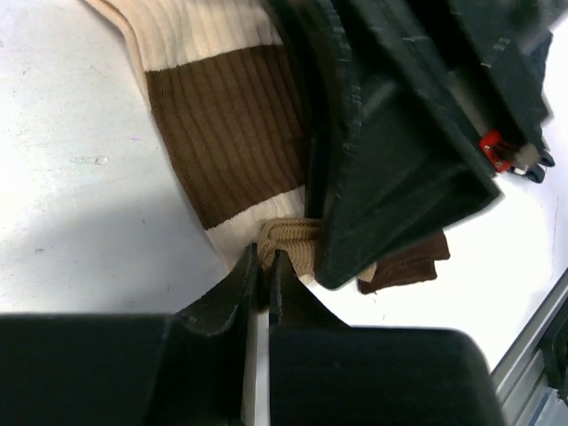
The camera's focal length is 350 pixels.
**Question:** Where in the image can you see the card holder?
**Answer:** I'd need a view that shows the card holder, and this one doesn't.

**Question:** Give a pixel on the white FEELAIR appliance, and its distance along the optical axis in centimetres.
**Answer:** I'd need a view that shows the white FEELAIR appliance, and this one doesn't.

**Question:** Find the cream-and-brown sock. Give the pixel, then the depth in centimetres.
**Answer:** (223, 132), 15cm

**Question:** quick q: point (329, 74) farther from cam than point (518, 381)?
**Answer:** No

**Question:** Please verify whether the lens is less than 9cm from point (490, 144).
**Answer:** No

